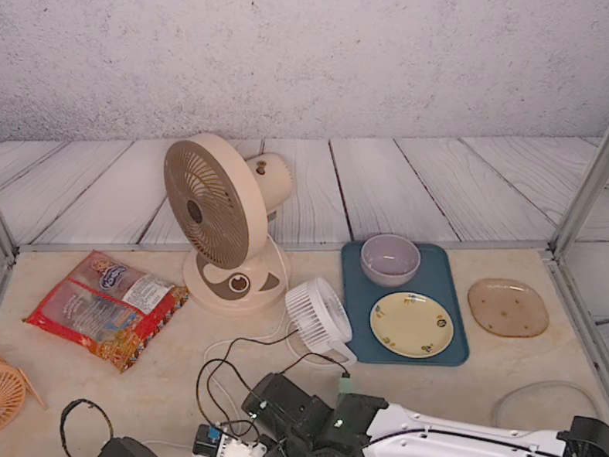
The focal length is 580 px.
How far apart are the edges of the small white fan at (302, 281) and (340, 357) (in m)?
0.147
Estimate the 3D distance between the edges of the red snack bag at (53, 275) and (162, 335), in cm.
25.2
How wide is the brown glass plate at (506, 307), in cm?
14.6
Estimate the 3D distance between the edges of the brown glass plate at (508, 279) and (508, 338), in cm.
12.2
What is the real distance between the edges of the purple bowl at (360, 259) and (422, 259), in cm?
11.9
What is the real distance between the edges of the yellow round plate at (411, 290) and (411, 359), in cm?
15.4
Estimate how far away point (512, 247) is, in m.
1.252
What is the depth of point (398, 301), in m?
1.125
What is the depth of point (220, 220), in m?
0.946
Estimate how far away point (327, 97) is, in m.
1.017
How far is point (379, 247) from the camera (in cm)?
115.7
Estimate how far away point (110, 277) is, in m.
1.112
